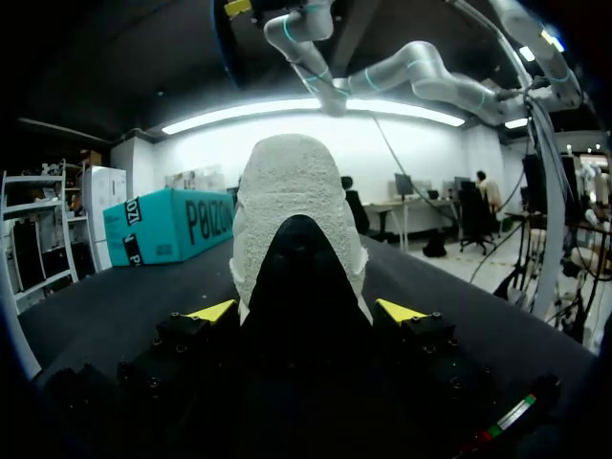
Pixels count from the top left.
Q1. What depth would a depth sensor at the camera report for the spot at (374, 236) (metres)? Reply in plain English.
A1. From the look of it, the spot at (374, 236) is 2.15 meters from the camera.

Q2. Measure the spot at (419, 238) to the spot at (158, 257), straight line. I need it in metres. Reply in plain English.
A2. A straight line from the spot at (419, 238) to the spot at (158, 257) would be 3.98 meters long.

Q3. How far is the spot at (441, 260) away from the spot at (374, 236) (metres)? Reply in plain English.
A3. The spot at (441, 260) and the spot at (374, 236) sit about 1.05 meters from each other.

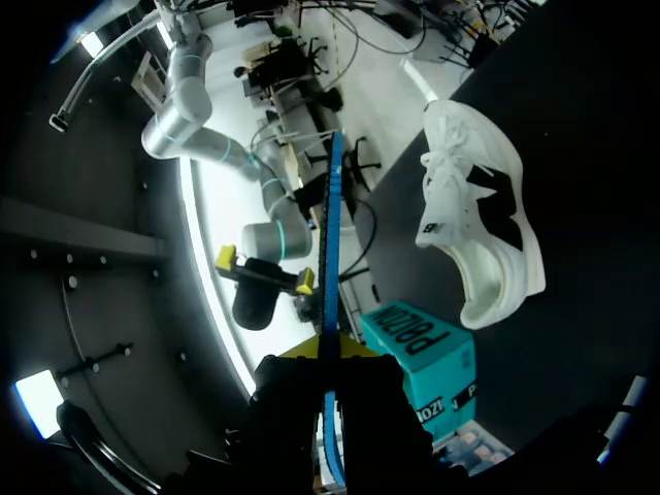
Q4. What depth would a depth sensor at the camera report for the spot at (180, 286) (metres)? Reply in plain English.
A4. From the look of it, the spot at (180, 286) is 2.81 meters from the camera.

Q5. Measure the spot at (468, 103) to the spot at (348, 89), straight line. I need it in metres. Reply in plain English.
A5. A straight line from the spot at (468, 103) to the spot at (348, 89) would be 2.44 meters long.

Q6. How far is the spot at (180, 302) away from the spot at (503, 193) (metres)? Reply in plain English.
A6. The spot at (180, 302) and the spot at (503, 193) sit about 3.71 meters from each other.

